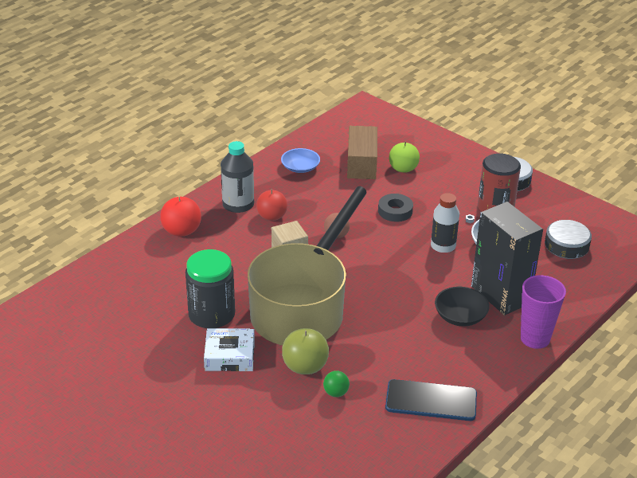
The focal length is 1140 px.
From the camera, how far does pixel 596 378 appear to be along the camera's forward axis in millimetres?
2783

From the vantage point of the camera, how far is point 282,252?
6.710 ft

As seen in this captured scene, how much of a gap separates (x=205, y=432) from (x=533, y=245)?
0.644 m

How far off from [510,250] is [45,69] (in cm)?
240.8

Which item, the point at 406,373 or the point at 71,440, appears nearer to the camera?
the point at 71,440

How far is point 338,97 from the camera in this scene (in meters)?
3.802

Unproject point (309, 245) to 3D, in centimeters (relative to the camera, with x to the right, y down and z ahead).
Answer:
(-1.6, 1.2, 203.8)

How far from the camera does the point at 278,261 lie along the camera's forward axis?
205.3 centimetres

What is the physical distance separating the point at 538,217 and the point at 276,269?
1.844 feet

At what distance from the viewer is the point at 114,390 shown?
6.169 feet

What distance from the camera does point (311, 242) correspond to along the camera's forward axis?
2.198m

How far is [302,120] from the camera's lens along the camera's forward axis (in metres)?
3.686

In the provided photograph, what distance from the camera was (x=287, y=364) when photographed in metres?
1.895

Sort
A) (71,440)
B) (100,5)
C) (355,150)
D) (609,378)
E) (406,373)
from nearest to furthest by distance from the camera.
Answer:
1. (71,440)
2. (406,373)
3. (355,150)
4. (609,378)
5. (100,5)

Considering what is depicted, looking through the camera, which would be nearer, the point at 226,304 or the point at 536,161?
the point at 226,304

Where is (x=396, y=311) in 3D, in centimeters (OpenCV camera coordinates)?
(13.9, 13.0, 204.4)

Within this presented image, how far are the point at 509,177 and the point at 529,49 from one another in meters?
1.992
